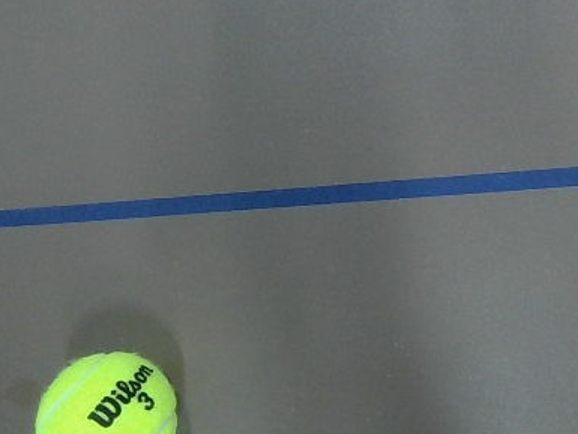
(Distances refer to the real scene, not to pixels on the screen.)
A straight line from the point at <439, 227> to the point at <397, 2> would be 0.12 metres long.
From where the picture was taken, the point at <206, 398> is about 0.40 metres away.
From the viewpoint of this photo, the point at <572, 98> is 0.35 metres away.
